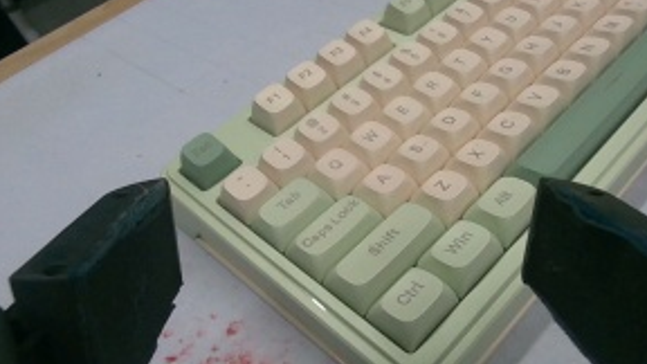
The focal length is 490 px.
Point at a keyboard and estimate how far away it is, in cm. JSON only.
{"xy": [522, 77], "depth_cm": 19.3}
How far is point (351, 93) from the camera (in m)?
0.200
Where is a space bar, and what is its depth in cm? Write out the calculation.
Pixel: (587, 122)
Edges: (594, 81), (628, 114)
Size in the image = √((628 - 594)² + (114 - 81)²) = 47 px
Real size ≈ 1.8 cm
Distance = focal length · real size / size in the image = 490 · 1.8 / 47 = 18.8 cm
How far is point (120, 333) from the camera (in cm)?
8.1
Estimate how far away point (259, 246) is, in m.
0.169
